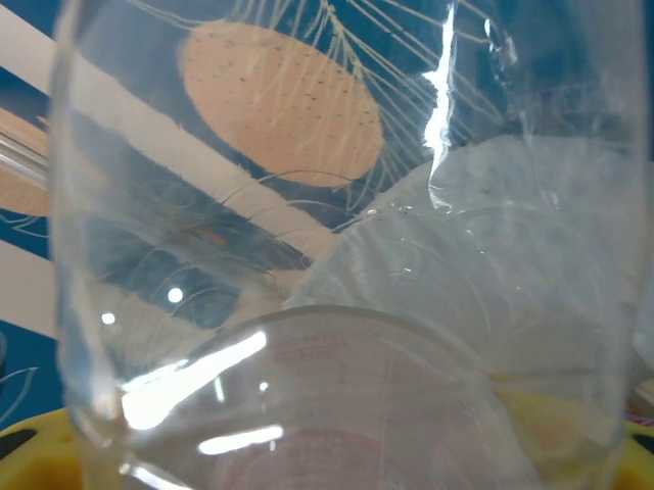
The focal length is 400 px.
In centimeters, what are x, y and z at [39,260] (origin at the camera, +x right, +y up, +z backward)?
(-45.9, -2.5, -63.9)

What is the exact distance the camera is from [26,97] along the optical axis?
0.449 metres

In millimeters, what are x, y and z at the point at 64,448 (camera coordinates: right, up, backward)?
(-38, -30, -59)

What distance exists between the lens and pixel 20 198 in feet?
2.072

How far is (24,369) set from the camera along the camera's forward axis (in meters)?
0.615

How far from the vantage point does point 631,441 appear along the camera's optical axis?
0.061 meters

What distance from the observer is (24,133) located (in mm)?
549

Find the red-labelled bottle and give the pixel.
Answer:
[337, 306]

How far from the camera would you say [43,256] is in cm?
64.4

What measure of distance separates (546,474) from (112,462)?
0.203ft

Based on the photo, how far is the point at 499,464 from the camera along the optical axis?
0.063 metres

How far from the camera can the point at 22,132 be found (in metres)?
0.546
